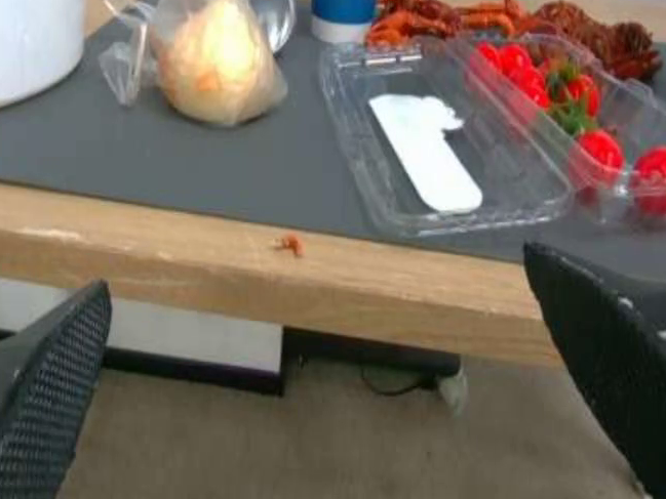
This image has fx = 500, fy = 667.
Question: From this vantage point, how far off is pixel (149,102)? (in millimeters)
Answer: 331

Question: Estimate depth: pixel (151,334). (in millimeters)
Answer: 1132

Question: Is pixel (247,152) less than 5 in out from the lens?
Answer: No.

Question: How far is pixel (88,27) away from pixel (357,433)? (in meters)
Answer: 0.882

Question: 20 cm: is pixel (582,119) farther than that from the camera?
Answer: Yes.

